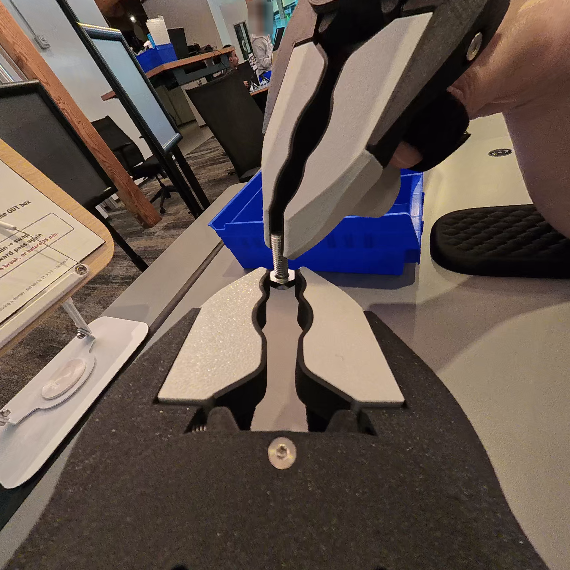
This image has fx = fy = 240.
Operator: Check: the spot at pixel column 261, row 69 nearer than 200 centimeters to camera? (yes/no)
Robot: No
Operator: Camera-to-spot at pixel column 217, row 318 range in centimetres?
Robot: Around 9.0 centimeters.
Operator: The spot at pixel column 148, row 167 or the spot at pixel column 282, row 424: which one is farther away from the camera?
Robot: It's the spot at pixel column 148, row 167.
